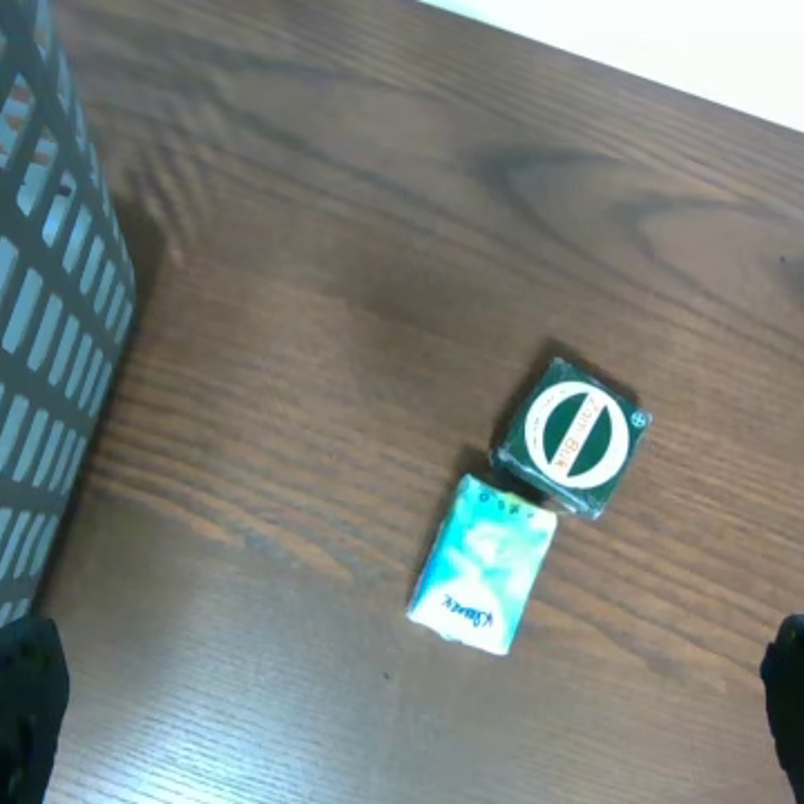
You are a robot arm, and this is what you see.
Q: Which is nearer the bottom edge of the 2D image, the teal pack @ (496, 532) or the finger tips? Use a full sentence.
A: The finger tips are nearer the bottom of the 2D image than the teal pack @ (496, 532).
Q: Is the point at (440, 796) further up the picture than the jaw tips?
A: No.
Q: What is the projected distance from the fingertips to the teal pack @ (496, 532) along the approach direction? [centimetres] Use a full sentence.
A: Counting only the direction the gripper points, the teal pack @ (496, 532) is ahead of the jaw tips by 22 centimetres.
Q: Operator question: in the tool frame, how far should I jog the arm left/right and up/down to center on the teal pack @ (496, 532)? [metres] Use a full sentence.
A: The alignment correction needed for the teal pack @ (496, 532) in the gripper's frame is 0.04 metres to the right and 0.14 metres down.
